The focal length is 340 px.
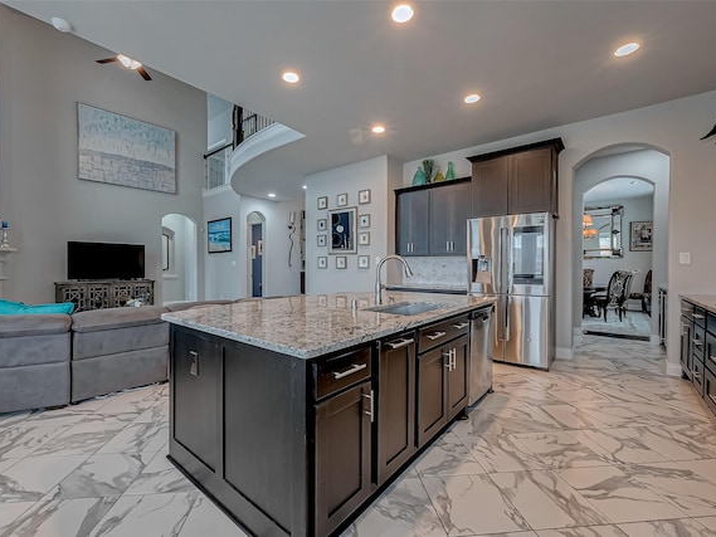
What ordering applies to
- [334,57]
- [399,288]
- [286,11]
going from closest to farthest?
[286,11] → [334,57] → [399,288]

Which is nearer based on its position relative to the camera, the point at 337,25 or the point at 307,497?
the point at 307,497

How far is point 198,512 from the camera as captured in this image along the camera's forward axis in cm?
158

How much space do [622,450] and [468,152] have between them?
3.86 metres

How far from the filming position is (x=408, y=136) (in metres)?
4.40

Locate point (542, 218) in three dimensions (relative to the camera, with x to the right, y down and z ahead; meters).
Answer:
(2.04, -0.56, 3.83)

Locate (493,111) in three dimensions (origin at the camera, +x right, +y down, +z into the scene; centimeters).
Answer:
(145, -169, 371)

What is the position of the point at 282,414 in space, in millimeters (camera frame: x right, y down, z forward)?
(-298, 570, 1310)

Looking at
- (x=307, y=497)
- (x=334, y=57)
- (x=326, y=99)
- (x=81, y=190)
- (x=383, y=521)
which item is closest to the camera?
(x=307, y=497)

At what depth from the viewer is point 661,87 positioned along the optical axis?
130 inches

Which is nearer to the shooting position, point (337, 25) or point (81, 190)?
point (337, 25)

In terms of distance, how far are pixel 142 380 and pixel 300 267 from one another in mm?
6090

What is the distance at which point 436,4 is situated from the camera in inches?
84.2

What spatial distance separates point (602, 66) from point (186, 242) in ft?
32.0

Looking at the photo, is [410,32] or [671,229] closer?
[410,32]

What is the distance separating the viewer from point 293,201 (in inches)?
345

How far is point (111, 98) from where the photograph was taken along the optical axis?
6.56 metres

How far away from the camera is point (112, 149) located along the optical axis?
654 cm

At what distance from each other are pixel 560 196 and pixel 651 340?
2876 mm

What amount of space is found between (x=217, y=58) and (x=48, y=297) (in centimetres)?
565

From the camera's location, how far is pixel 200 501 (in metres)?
1.66

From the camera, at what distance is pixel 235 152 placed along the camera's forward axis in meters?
5.52

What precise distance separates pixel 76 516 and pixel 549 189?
15.2 ft
